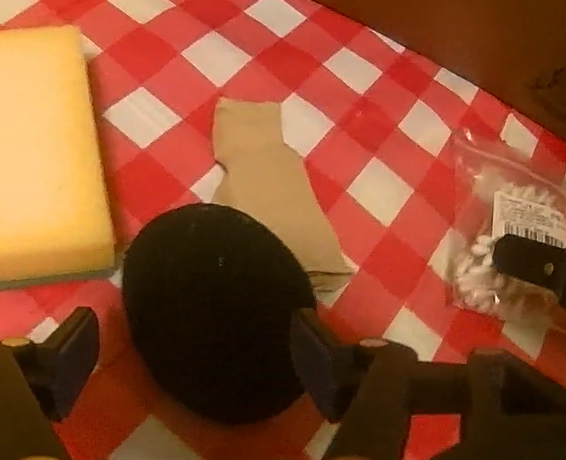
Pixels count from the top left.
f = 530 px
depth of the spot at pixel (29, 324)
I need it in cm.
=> 17.9
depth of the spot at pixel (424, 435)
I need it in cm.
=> 20.8
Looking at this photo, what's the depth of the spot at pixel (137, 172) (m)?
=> 0.222
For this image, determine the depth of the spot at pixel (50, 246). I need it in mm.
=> 166
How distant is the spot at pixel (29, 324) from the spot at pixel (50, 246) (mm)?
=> 36
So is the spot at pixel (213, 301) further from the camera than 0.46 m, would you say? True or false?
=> False
